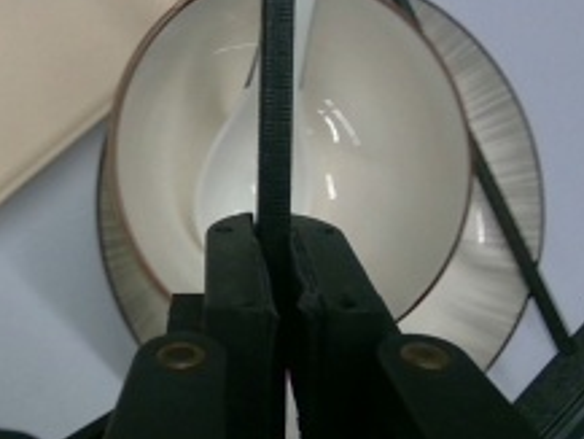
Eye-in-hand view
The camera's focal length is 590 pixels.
Depth order question: does the thin black chopstick at (x=275, y=68) come after point (x=55, y=278) going away from the camera? -> no
Which would the camera see as farther away: point (x=577, y=141) or point (x=531, y=257)? -> point (x=577, y=141)
Point (x=117, y=254) further away than point (x=547, y=181)? -> no
From where this photo was taken, how far away is point (x=254, y=76)? -> roughly 189 mm
Compute the depth of point (x=36, y=410) in camera coordinates. -> roughly 212 mm
